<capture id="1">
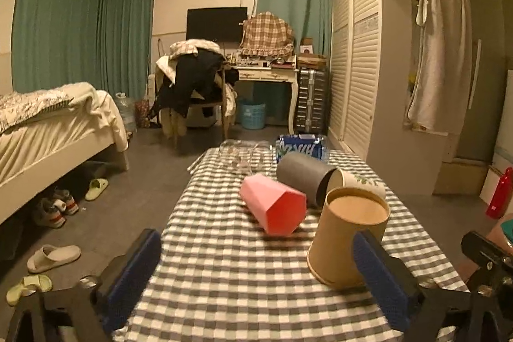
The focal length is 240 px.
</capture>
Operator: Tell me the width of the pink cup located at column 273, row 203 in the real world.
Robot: Probably around 2.5 inches.
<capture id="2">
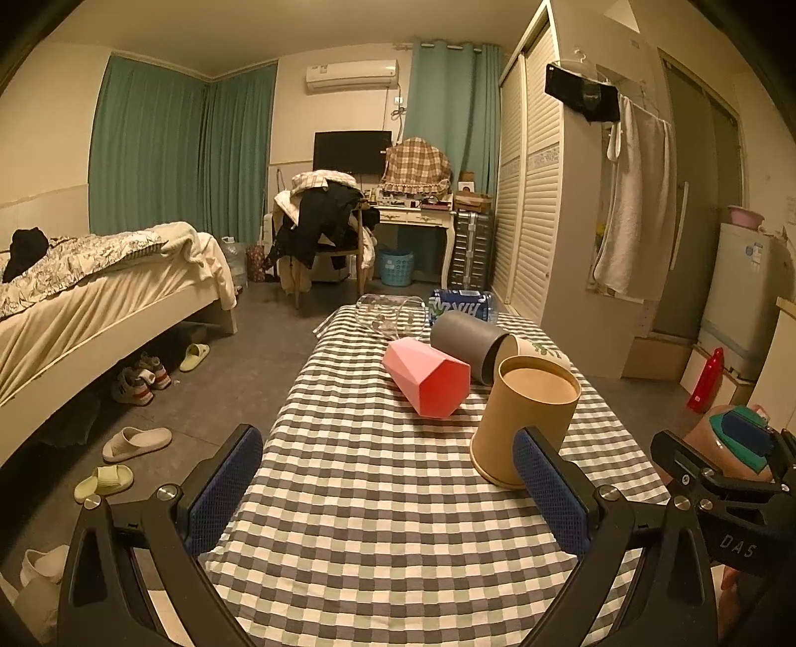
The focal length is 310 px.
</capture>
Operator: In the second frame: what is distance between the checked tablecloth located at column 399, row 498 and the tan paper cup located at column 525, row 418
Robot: Around 4.5 inches, point to point.
